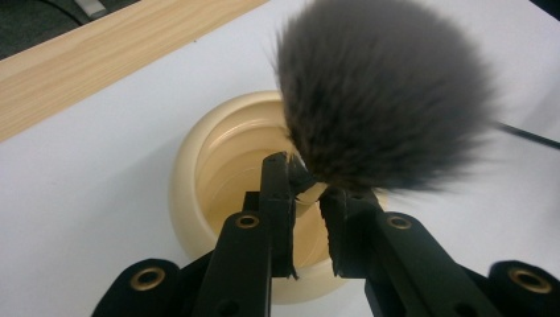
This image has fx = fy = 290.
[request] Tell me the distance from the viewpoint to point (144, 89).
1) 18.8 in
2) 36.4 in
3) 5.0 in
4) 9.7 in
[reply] 4) 9.7 in
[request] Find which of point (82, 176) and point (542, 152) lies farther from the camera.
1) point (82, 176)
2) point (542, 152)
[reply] 2) point (542, 152)
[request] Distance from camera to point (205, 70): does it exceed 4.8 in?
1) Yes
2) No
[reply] 1) Yes
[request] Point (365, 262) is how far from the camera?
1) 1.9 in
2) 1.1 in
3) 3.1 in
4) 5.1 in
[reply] 3) 3.1 in
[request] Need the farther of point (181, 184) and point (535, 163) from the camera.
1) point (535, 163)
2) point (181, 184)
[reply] 1) point (535, 163)
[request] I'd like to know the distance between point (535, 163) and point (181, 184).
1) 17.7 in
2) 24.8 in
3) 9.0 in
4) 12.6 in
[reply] 4) 12.6 in
